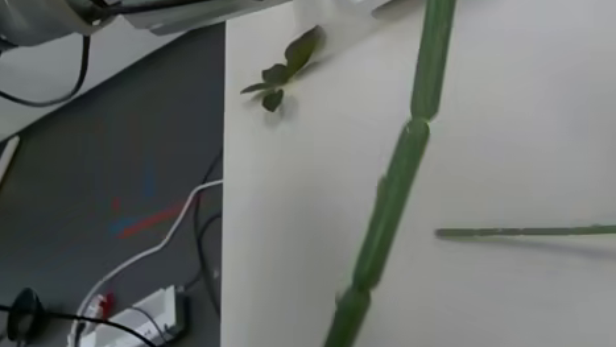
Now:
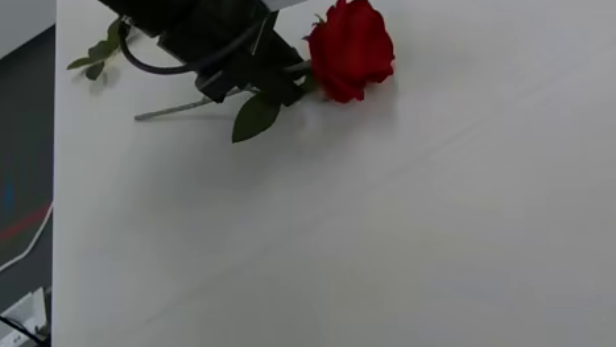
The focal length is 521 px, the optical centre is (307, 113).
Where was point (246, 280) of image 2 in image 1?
out of view
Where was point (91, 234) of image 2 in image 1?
[267, 302]
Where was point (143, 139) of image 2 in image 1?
[329, 192]
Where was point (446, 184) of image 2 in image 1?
out of view
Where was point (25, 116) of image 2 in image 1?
[171, 110]
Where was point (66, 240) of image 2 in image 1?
[237, 302]
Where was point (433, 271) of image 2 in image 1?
out of view
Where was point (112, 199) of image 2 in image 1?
[293, 263]
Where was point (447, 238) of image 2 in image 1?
out of view
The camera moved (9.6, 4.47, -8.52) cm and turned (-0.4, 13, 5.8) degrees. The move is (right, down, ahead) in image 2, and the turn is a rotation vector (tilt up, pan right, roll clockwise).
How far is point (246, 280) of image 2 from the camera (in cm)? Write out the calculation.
Same point in image 1: out of view, so can't triangulate
Depth by eye ≈ 40.2 cm
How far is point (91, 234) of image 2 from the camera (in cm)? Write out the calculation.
Same point in image 1: (267, 302)
Lens distortion: small
Without the rotation = (267, 302) rotated by (0.4, -13, -5.8) degrees = (165, 315)
Disparity in y = 315 - 234 = 81 px
Pixels from centre = 315 - 113 = 202 px
Depth = (focal length · move down - pixels from centre · move ahead) / disparity = (521 · 4.47 - 202 · (-8.52)) / 81 = (2328.87 - (-1721.04)) / 81 = 4049.91 / 81 = 50.0 cm
